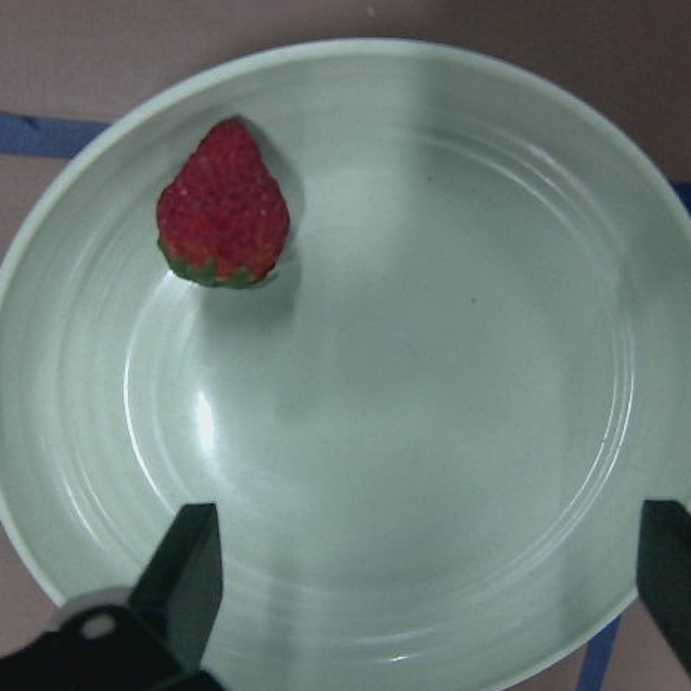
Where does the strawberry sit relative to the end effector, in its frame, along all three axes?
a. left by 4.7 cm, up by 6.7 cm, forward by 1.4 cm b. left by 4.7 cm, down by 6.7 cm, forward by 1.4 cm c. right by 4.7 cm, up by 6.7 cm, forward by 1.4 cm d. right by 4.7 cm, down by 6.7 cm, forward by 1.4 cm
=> a
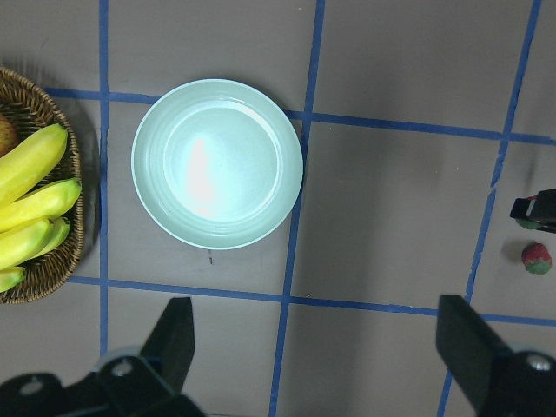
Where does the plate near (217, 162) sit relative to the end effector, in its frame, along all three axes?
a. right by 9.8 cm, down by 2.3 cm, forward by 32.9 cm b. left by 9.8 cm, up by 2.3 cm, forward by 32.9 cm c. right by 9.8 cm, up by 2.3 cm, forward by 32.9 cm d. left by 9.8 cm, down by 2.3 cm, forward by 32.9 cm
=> b
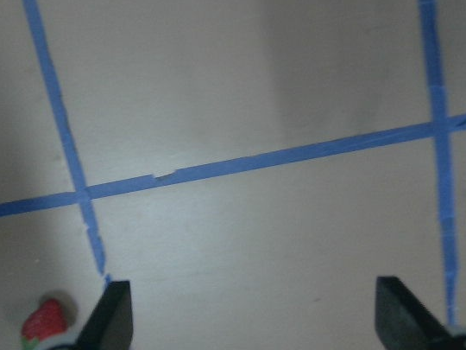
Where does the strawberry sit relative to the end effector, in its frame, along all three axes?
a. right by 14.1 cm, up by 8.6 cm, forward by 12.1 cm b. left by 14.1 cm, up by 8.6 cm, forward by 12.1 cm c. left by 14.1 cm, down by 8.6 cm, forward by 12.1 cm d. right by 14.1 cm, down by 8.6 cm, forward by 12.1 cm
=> c
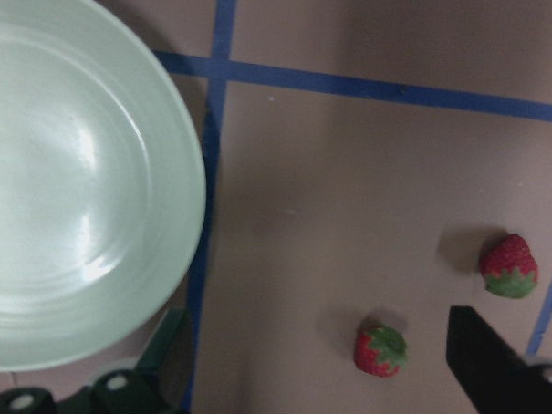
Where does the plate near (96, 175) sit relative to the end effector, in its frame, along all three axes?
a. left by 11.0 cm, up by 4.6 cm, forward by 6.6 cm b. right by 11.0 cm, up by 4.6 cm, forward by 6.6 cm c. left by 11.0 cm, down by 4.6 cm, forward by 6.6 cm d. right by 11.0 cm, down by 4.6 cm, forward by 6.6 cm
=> a
